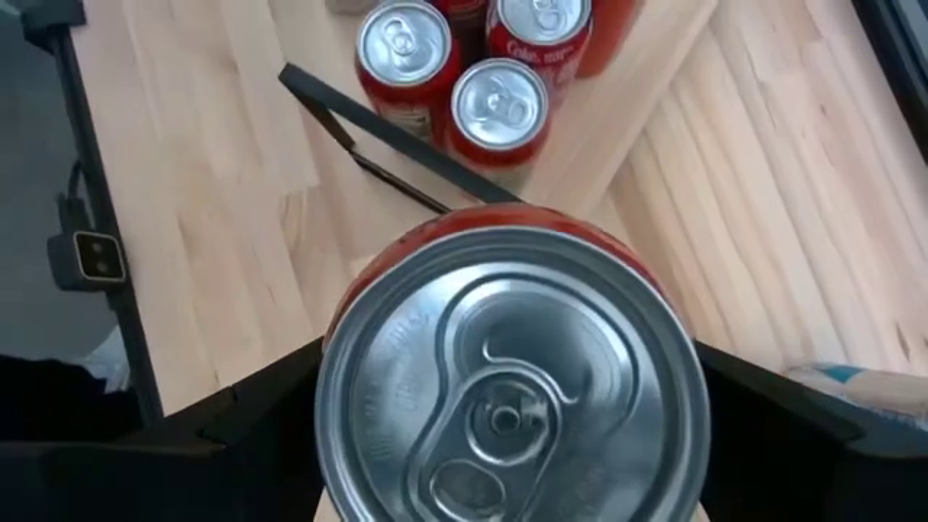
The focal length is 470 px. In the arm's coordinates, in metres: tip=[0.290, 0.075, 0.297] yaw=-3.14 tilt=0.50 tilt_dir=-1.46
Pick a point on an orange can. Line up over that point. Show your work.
Orange can: at (511, 384)
Going straight down, the gripper lands at: (507, 344)
Error right in the image ≈ -0.001 m
Error up in the image ≈ -0.006 m
Image right, in the arm's axes = (cos(yaw), sin(yaw)) = (cos(-3.14), sin(-3.14)) = (-1.000, -0.002)
Image up, in the arm's axes = (-sin(yaw), cos(yaw)) = (0.002, -1.000)
Move = error right × image right + error up × image up = -0.001 × (-1.000, -0.002) + (-0.006) × (0.002, -1.000) = (0.001, 0.006) m
Target = tip + move = (0.290, 0.075) + (0.001, 0.006) = (0.291, 0.081) m
Distance to move = √(0.001² + 0.006²) = 0.006 m
Lined up before the move (within 0.02 m)? 0.006 < 0.02, so yes
